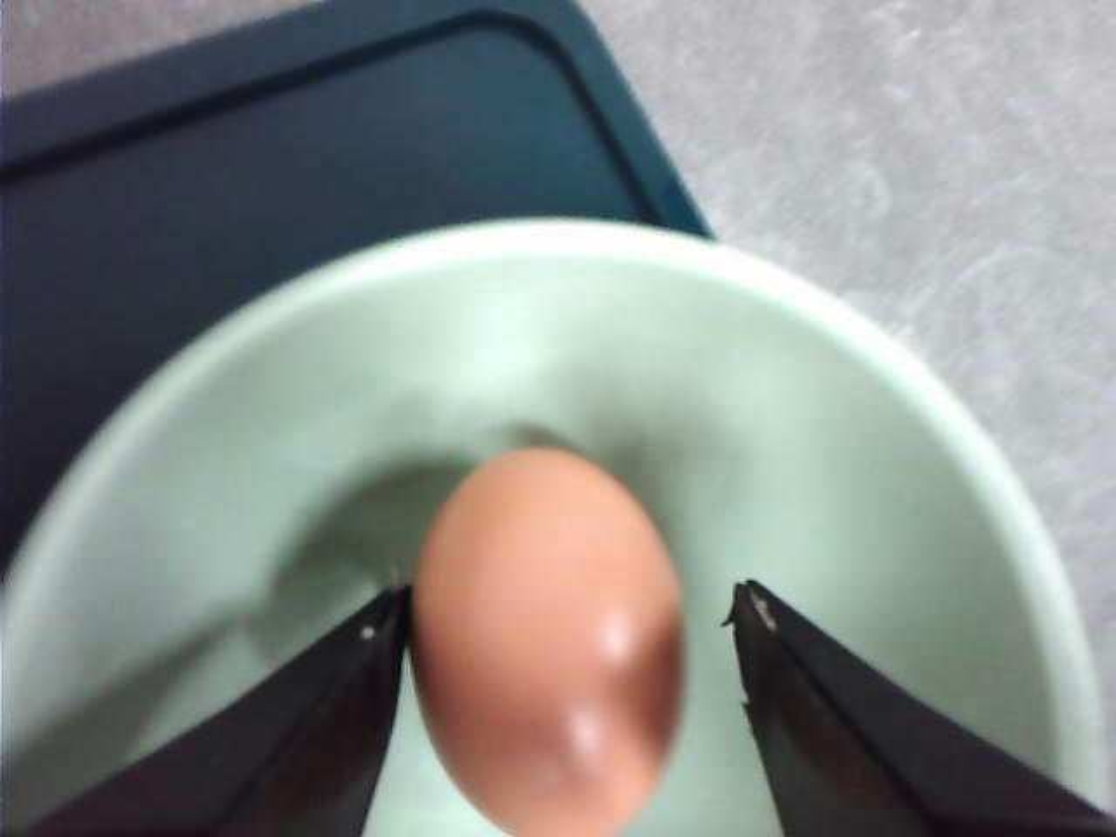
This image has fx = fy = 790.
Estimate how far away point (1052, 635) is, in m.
0.11
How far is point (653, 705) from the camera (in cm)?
10.8
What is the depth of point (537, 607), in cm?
10.6
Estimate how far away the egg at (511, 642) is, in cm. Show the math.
Real span ≈ 3.8 cm
Opposite edges: (414, 642), (680, 642)
Span in pixels = 680 − 414 = 266 px
Distance = focal length × real span / span in pixels = 790 × 3.8 / 266 = 11.3 cm
